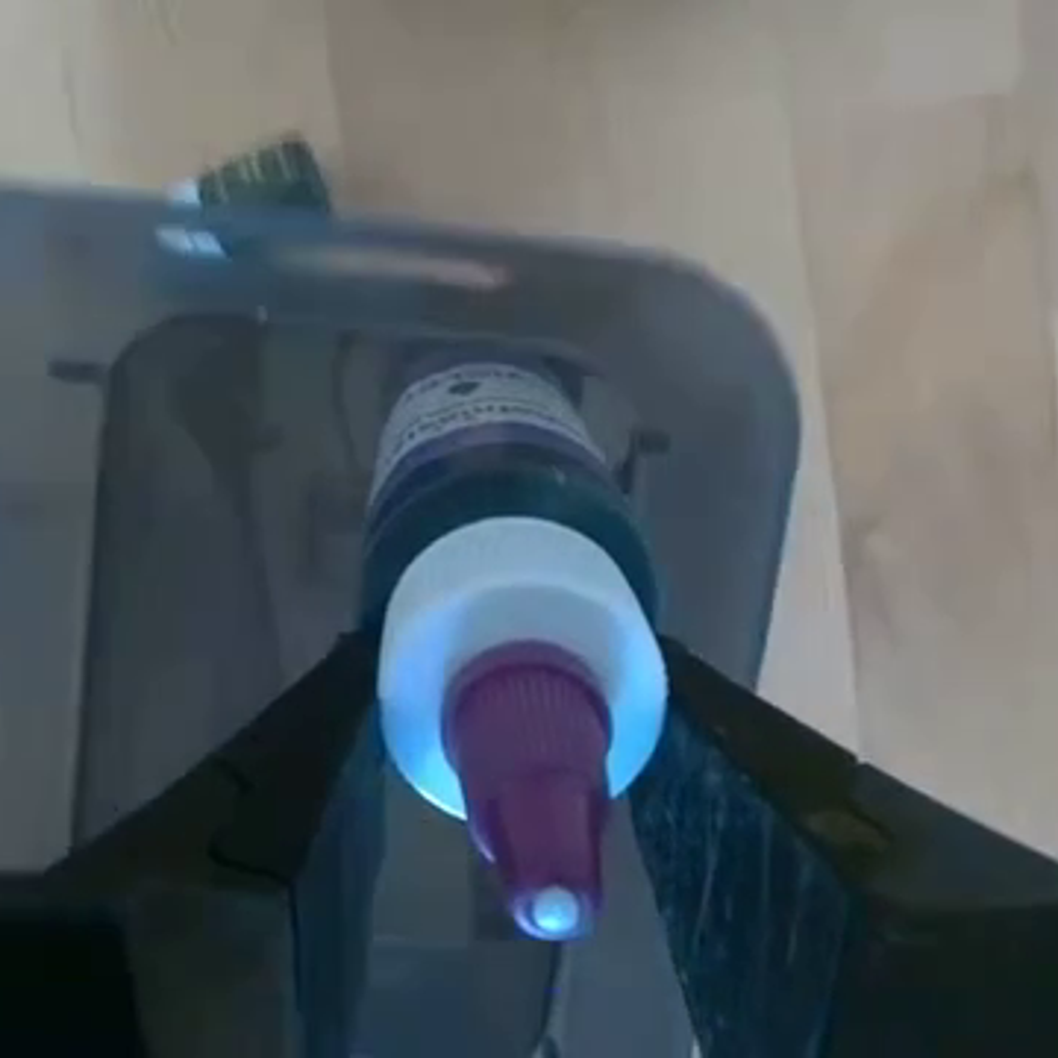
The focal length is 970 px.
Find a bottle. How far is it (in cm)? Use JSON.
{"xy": [509, 577], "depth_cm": 8.9}
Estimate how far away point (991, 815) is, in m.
0.208
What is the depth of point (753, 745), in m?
0.075
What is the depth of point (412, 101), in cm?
20.1
